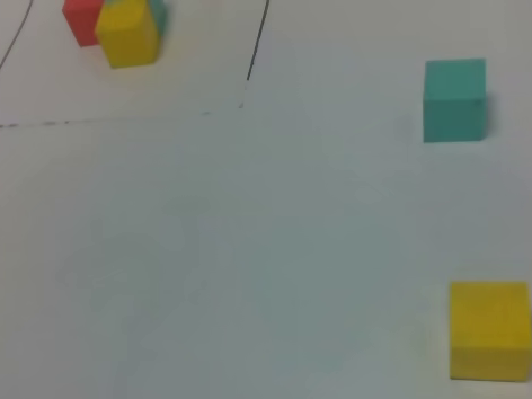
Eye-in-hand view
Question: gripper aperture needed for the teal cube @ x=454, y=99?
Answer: 4 centimeters

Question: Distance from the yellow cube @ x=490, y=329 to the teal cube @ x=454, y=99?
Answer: 17 centimeters

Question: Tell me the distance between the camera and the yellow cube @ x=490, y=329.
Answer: 34 centimeters

